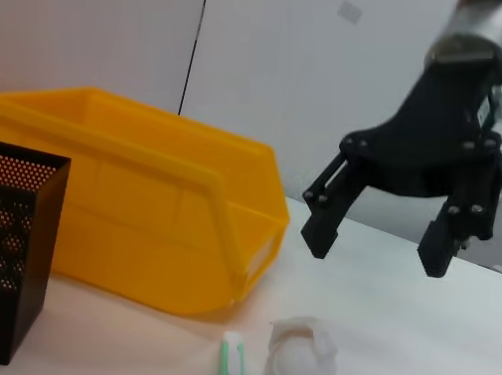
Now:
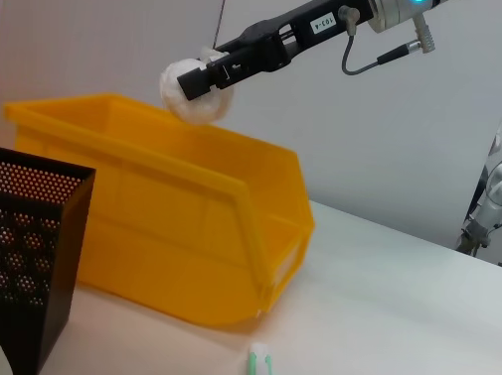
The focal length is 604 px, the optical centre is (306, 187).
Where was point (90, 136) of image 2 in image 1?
[67, 126]
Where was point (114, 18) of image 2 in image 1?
[94, 13]
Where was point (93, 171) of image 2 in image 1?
[69, 160]
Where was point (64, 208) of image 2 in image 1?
[38, 195]
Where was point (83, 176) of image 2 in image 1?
[58, 165]
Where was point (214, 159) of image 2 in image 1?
[191, 153]
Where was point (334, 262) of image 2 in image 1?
[310, 257]
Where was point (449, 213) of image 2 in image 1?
[425, 212]
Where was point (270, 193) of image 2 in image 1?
[247, 187]
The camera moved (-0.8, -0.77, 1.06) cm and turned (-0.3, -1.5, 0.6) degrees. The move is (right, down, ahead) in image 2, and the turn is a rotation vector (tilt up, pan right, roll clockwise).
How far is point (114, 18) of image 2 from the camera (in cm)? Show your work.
Match in image 1: (94, 13)
Lens distortion: small
Corrected for the turn = (94, 13) rotated by (0.3, 1.5, -0.6) degrees = (109, 13)
Shift in x = 109 - 114 = -5 px, too small to triangulate
Depth by eye ~ 60.5 cm
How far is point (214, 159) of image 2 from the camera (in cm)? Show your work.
Match in image 1: (191, 153)
Lens distortion: small
Corrected for the turn = (191, 153) rotated by (0.3, 1.5, -0.6) degrees = (207, 151)
Shift in y = 151 - 159 = -8 px, too small to triangulate
Depth by eye ~ 54.1 cm
